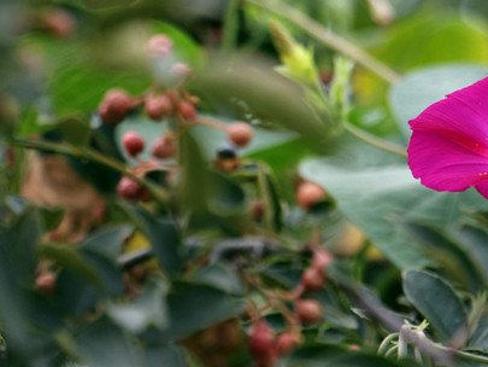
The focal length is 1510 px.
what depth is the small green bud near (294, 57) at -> 461 mm
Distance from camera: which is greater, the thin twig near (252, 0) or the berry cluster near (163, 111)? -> The thin twig
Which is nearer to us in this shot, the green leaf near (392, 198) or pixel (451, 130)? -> Pixel (451, 130)
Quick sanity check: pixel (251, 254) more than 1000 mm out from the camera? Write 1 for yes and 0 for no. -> 0
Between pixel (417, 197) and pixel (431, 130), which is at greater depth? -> Pixel (417, 197)
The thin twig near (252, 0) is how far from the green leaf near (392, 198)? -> 113 mm
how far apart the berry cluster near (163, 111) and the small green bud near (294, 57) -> 49 mm
